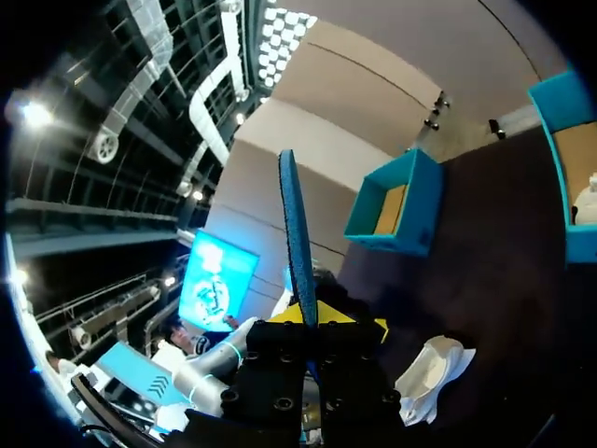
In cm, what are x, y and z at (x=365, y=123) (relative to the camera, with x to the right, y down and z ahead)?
(61.0, -120.3, 194.3)

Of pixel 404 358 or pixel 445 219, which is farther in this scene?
pixel 445 219

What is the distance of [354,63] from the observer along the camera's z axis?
1525mm

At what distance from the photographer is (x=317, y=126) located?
189.5 cm

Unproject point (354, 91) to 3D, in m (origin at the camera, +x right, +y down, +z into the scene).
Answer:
(0.475, -1.505, 1.728)

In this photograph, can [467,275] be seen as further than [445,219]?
No

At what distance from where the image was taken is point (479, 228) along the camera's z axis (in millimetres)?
343

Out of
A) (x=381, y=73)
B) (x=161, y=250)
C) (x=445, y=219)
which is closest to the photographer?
(x=445, y=219)

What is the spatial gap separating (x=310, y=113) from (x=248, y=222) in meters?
1.381

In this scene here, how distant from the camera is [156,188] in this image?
461.5cm

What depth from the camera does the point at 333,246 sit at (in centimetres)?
212.2

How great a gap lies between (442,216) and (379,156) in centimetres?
183.9

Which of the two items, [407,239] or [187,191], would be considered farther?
[187,191]

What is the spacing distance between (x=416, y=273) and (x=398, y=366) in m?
0.276

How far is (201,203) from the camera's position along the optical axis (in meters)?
6.542

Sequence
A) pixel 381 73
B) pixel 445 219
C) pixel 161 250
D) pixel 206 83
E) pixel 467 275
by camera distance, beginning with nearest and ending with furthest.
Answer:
pixel 467 275 → pixel 445 219 → pixel 381 73 → pixel 206 83 → pixel 161 250

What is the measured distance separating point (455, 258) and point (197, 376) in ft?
2.472

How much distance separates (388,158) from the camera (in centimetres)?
214.7

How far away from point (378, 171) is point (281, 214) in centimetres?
133.7

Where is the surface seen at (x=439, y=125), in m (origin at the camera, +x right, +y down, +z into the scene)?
(1.482, -1.203, 1.677)

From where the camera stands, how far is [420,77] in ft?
4.963

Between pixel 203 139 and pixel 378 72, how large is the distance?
5454 mm

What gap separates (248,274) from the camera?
1699 millimetres
